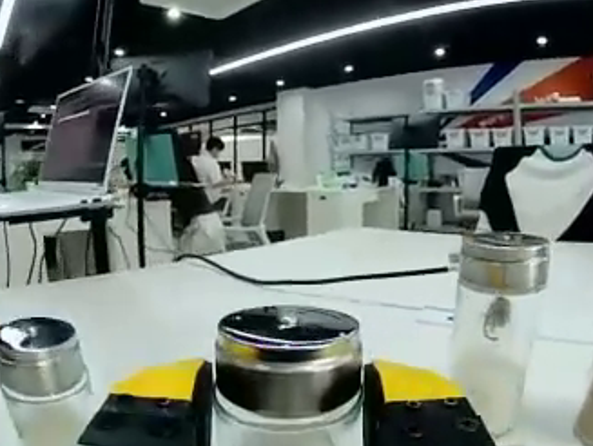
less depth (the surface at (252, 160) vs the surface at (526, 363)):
The surface at (526, 363)
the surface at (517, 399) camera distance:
182mm
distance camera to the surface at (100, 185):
591mm
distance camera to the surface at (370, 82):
5219mm
